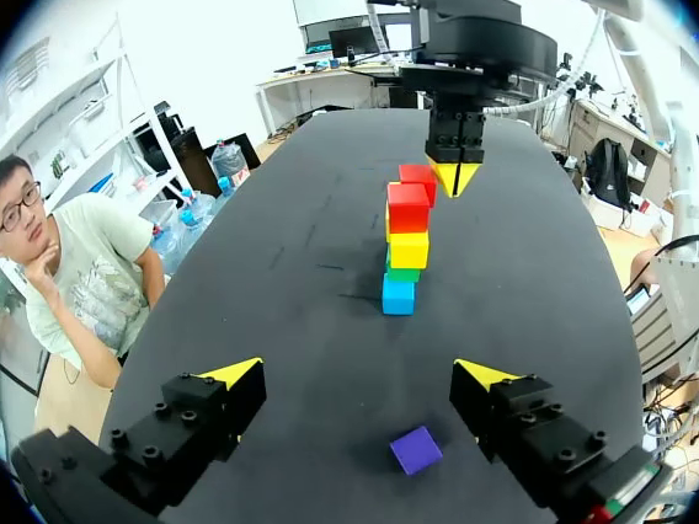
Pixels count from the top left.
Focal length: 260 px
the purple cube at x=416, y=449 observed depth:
14.9 cm
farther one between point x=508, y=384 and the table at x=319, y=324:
The table at x=319, y=324
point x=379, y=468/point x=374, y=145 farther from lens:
Point x=374, y=145
